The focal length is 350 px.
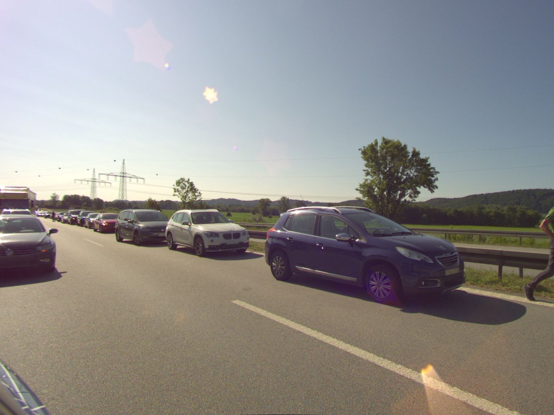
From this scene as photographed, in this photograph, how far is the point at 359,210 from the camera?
6.73 metres

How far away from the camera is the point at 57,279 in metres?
7.79

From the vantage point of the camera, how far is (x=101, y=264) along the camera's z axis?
10078 millimetres

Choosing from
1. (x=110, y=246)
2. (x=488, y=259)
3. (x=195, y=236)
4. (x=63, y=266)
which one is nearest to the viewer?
(x=488, y=259)

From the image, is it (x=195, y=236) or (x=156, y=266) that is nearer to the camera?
(x=156, y=266)

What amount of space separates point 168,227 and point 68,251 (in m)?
4.02

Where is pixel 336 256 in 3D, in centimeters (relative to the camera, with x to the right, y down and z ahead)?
(106, 85, 614)

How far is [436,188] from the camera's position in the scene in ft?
90.8

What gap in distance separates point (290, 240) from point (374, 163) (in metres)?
24.5

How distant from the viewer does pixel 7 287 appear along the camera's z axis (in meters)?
6.96

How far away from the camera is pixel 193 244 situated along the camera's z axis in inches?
468

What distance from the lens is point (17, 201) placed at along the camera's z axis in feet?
113

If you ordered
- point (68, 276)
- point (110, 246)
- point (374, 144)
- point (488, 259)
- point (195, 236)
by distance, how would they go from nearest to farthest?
point (488, 259) < point (68, 276) < point (195, 236) < point (110, 246) < point (374, 144)

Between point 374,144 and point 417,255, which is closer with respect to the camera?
point 417,255

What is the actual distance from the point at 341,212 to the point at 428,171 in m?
24.0

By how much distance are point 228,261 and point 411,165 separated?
23.6 m

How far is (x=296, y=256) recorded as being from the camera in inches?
273

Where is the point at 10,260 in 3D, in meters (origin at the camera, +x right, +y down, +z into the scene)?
(-5.85, 1.13, 7.73)

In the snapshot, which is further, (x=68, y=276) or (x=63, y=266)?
(x=63, y=266)

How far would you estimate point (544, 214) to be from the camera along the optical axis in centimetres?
532

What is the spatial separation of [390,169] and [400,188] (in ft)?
8.28

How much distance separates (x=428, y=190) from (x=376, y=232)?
1027 inches

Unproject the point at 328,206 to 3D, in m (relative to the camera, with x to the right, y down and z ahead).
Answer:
(1.02, -0.02, 6.77)
